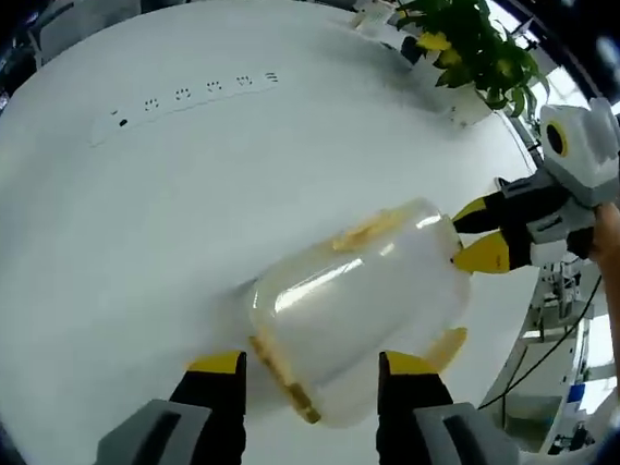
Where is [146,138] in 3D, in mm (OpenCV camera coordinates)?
(-179, -106, 191)

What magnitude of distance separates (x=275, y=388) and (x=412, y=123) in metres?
0.433

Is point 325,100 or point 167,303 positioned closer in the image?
point 167,303

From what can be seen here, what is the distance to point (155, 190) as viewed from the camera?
0.588 ft

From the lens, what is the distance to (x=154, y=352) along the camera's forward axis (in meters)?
0.136

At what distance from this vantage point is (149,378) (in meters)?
0.126

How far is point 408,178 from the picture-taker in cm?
29.0

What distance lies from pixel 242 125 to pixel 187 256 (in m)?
0.154

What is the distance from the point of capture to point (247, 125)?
23.5 centimetres

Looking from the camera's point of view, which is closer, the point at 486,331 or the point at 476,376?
the point at 476,376

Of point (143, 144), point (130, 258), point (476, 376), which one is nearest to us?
point (130, 258)

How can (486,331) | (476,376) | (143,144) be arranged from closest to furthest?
(143,144), (476,376), (486,331)

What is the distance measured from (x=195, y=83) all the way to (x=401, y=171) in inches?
12.12

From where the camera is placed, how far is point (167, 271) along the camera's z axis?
0.533ft

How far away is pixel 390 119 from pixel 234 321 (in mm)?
359

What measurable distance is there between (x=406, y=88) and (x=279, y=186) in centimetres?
41.3

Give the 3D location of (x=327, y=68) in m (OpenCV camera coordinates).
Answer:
(0.029, -0.293, 0.332)

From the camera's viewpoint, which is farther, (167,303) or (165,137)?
(165,137)

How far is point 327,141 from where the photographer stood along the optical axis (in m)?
0.263

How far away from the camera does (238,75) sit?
26.1 cm

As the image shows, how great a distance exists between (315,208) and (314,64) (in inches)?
11.31

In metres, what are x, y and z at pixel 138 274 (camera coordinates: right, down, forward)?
(-0.144, 0.033, 0.153)

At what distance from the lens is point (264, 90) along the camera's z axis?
0.263 meters
